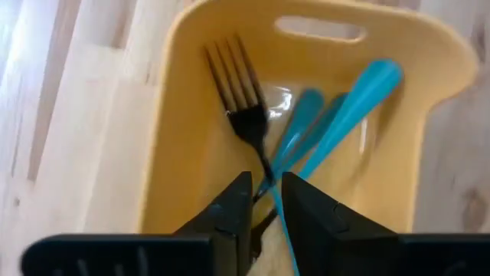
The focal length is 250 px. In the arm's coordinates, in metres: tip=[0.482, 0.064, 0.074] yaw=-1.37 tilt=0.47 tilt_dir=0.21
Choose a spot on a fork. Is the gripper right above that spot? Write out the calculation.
Fork: at (246, 111)
Spot straight below the gripper: (262, 178)
Error right in the picture ≈ -0.011 m
Error up in the picture ≈ 0.043 m
Picture right, in the arm's axes = (cos(yaw), sin(yaw)) = (cos(-1.37), sin(-1.37)) = (0.199, -0.980)
Picture up, in the arm's axes = (-sin(yaw), cos(yaw)) = (0.980, 0.199)
Move = error right × picture right + error up × picture up = -0.011 × (0.199, -0.980) + 0.043 × (0.980, 0.199) = (0.040, 0.019) m
New position = tip + move = (0.482, 0.064) + (0.040, 0.019) = (0.522, 0.083) m
Distance to move = √(0.040² + 0.019²) = 0.044 m
Lined up (within 0.02 m)? 0.044 ≥ 0.02, so no
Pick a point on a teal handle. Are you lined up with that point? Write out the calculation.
Teal handle: at (380, 79)
Spot straight below the gripper: (262, 178)
Error right in the picture ≈ 0.067 m
Error up in the picture ≈ 0.057 m
Picture right, in the arm's axes = (cos(yaw), sin(yaw)) = (cos(-1.37), sin(-1.37)) = (0.199, -0.980)
Picture up, in the arm's axes = (-sin(yaw), cos(yaw)) = (0.980, 0.199)
Move = error right × picture right + error up × picture up = 0.067 × (0.199, -0.980) + 0.057 × (0.980, 0.199) = (0.069, -0.054) m
New position = tip + move = (0.482, 0.064) + (0.069, -0.054) = (0.551, 0.010) m
Distance to move = √(0.069² + (-0.054)²) = 0.088 m
Lined up (within 0.02 m)? 0.088 ≥ 0.02, so no
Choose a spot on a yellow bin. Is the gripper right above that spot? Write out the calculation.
Yellow bin: at (201, 156)
Spot straight below the gripper: (262, 178)
Error right in the picture ≈ -0.041 m
Error up in the picture ≈ 0.015 m
Picture right, in the arm's axes = (cos(yaw), sin(yaw)) = (cos(-1.37), sin(-1.37)) = (0.199, -0.980)
Picture up, in the arm's axes = (-sin(yaw), cos(yaw)) = (0.980, 0.199)
Move = error right × picture right + error up × picture up = -0.041 × (0.199, -0.980) + 0.015 × (0.980, 0.199) = (0.007, 0.043) m
New position = tip + move = (0.482, 0.064) + (0.007, 0.043) = (0.489, 0.107) m
Distance to move = √(0.007² + 0.043²) = 0.044 m
Lined up (within 0.02 m)? 0.044 ≥ 0.02, so no
